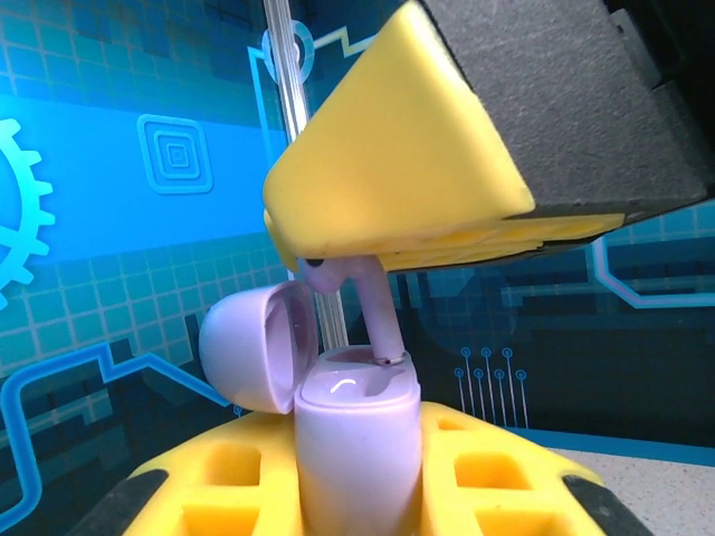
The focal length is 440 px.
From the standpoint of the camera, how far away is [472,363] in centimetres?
78.1

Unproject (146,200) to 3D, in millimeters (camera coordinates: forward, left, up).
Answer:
(606, 295, 94)

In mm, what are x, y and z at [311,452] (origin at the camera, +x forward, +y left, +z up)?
(61, 7, -26)

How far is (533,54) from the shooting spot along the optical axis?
62 mm

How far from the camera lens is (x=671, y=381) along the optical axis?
0.62 metres

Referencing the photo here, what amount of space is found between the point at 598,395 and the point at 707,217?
0.30 meters

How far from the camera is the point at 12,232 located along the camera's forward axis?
47.1cm

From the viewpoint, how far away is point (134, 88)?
60.4 centimetres

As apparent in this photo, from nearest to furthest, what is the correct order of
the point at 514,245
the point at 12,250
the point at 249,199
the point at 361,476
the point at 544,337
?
the point at 361,476 < the point at 514,245 < the point at 12,250 < the point at 544,337 < the point at 249,199

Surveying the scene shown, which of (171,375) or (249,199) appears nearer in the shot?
(171,375)

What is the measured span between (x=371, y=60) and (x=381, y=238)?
0.082 feet

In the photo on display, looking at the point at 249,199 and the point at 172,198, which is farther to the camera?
the point at 249,199

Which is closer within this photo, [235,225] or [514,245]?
[514,245]

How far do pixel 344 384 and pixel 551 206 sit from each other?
4.1 centimetres

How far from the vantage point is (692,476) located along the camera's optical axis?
1.800ft

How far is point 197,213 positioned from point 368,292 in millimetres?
649

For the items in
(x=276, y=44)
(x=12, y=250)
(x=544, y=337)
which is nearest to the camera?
(x=12, y=250)

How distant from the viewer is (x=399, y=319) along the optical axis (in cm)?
84.2

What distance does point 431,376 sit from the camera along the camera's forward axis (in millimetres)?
828

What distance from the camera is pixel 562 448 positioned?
0.66 m

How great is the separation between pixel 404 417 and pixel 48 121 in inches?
24.21

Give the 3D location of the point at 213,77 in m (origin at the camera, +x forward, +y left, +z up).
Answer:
(0.725, 0.241, 0.318)

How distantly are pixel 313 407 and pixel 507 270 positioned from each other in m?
0.71
